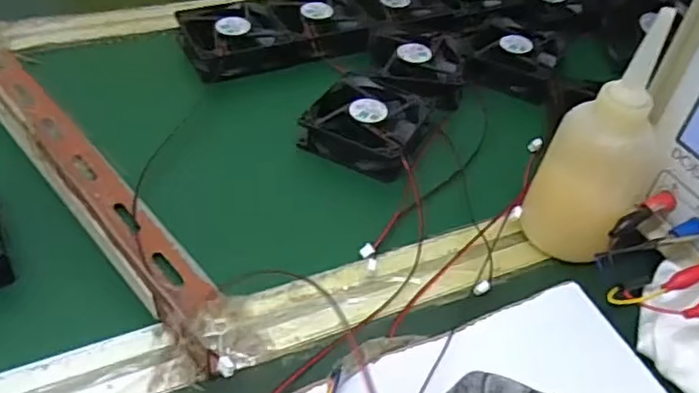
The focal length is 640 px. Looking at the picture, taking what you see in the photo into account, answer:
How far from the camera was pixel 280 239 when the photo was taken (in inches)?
22.72

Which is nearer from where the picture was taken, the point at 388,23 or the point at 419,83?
the point at 419,83

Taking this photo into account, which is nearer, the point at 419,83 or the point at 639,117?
the point at 639,117

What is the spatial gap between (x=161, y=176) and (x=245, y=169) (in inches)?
2.90

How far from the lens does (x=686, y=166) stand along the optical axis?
0.380m

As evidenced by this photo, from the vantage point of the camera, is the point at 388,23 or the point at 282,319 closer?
the point at 282,319

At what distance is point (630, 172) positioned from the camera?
374 mm

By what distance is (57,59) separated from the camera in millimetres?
529

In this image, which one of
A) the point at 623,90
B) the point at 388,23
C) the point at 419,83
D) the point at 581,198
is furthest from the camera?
the point at 388,23

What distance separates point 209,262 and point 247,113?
0.131m

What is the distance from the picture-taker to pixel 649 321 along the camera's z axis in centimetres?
37.3

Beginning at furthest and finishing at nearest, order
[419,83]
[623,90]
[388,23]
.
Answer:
[388,23], [419,83], [623,90]

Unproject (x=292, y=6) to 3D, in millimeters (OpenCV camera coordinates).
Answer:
(-51, -172, 576)

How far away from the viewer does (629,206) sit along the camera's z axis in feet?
1.267

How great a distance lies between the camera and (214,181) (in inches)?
21.46

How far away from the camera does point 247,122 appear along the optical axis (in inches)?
21.67

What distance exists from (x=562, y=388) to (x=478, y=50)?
0.319 meters

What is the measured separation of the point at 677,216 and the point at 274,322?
258 millimetres

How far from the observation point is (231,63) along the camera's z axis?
20.69 inches

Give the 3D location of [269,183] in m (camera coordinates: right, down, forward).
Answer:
(-0.071, -0.012, 0.569)

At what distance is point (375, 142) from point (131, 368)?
0.219 meters

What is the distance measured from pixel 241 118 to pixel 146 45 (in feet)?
0.362

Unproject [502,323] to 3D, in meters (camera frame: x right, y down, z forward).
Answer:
(0.086, 0.071, 0.355)
